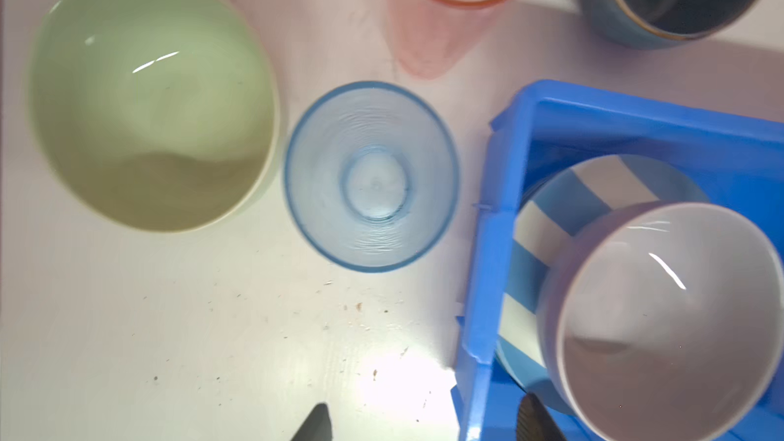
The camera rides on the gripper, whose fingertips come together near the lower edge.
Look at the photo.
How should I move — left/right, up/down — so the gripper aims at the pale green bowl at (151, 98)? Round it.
Left: 0.20 metres, then up: 0.06 metres.
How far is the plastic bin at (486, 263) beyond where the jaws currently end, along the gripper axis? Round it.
0.12 metres.
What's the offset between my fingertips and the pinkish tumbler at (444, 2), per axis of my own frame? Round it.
Right: 0.02 metres, then up: 0.11 metres, then forward: 0.12 metres.
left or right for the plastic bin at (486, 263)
Right.
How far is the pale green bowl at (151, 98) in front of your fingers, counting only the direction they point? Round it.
0.23 metres.
